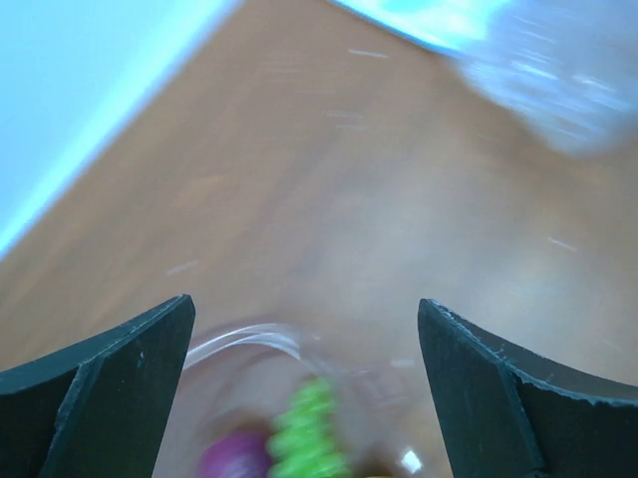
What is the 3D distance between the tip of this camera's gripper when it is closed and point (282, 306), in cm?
29.1

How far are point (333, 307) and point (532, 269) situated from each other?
217 millimetres

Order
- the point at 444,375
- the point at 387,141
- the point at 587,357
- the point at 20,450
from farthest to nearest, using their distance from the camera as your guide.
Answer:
1. the point at 387,141
2. the point at 587,357
3. the point at 444,375
4. the point at 20,450

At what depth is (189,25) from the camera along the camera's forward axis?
1.776 ft

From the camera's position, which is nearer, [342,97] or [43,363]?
[43,363]

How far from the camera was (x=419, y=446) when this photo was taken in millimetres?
383

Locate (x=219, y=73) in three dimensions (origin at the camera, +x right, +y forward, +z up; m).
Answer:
(-0.142, 0.518, 0.227)

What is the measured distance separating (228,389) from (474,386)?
37.3cm

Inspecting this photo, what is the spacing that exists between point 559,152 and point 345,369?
343 mm

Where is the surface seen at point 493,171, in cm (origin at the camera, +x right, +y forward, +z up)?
(19.3, 44.3, 8.1)

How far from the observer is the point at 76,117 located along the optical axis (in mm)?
479

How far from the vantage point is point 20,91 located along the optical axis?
16.13 inches

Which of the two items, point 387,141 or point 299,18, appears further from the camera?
point 299,18

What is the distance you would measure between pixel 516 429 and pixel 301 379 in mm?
359

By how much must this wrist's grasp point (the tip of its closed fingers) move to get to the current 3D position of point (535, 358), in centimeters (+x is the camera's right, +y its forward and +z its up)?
(5.7, -5.9, -0.2)

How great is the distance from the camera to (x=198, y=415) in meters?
0.414

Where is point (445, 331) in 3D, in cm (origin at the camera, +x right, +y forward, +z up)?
(3.5, 11.5, -2.6)

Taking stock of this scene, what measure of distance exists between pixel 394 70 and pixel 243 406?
1.435 ft

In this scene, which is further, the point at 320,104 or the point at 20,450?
the point at 320,104

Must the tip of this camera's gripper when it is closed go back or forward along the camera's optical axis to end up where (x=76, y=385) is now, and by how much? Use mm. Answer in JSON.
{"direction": "back", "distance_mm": 71}

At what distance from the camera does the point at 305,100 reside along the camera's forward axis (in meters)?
0.494

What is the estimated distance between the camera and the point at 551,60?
0.469 meters

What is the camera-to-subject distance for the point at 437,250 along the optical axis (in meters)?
0.429

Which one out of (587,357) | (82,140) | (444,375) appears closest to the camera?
(444,375)

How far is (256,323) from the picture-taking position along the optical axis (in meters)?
0.431

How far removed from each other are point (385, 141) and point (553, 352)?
0.292 metres

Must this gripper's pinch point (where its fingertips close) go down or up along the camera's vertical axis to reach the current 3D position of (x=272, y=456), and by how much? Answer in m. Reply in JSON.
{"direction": "down", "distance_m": 0.174}
